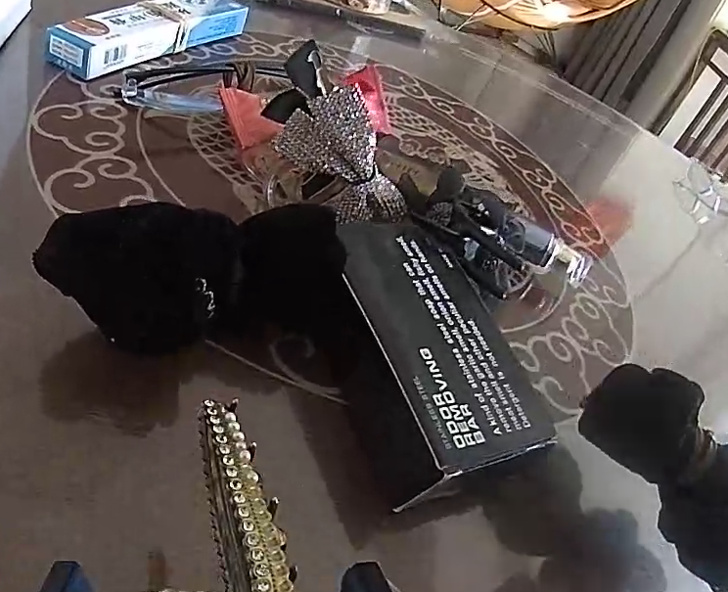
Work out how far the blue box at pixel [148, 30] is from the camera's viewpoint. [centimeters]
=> 32.7 centimeters
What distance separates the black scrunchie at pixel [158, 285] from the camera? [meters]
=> 0.176 meters
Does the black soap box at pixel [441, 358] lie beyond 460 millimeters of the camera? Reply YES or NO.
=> NO
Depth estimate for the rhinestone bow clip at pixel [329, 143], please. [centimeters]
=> 24.2 centimeters
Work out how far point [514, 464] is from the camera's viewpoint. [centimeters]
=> 20.4 centimeters
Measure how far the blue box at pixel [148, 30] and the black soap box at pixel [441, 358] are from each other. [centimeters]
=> 26.7 centimeters
